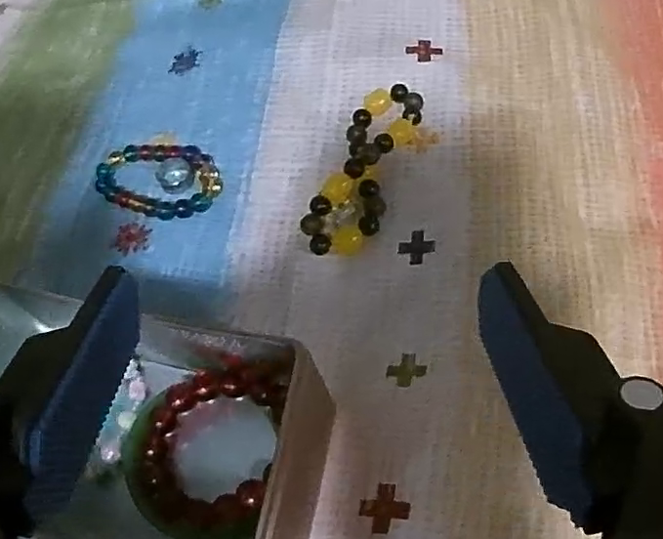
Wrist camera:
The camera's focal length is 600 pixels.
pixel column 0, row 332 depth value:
23.1cm
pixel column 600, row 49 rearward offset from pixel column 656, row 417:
21.4cm
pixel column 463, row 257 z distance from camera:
25.9cm
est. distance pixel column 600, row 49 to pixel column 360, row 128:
14.1cm
